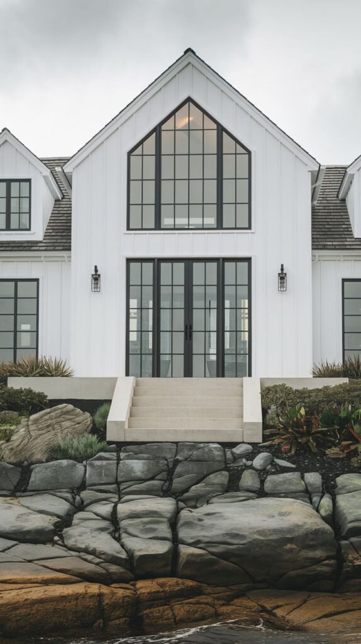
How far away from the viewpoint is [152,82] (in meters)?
16.0

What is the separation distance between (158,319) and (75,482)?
6.04 m

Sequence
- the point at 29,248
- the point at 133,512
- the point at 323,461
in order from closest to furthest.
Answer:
the point at 133,512
the point at 323,461
the point at 29,248

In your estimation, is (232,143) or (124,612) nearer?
(124,612)

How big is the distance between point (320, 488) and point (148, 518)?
9.17 feet

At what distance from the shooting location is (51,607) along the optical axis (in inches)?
289

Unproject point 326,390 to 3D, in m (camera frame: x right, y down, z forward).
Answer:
(2.90, 1.36, 12.86)

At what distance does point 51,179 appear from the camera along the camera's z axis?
17859 millimetres

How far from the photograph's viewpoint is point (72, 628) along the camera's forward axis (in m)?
7.30

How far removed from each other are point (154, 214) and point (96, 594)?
10.5 m

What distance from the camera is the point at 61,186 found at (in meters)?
20.5

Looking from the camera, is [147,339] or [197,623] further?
[147,339]

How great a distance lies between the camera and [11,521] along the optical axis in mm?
9039

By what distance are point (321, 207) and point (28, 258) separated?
324 inches

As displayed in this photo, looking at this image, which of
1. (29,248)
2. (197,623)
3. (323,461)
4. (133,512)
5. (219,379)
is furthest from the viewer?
(29,248)

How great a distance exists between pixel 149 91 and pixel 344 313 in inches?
296

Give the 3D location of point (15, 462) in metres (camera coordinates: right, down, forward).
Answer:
(-2.91, 2.48, 11.39)

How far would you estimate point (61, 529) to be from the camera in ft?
29.9

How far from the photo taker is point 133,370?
1598cm

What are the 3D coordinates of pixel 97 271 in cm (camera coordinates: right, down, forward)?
(-206, -126, 1605)

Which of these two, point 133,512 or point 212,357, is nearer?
point 133,512

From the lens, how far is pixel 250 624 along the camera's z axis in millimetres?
7359

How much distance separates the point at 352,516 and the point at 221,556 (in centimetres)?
200
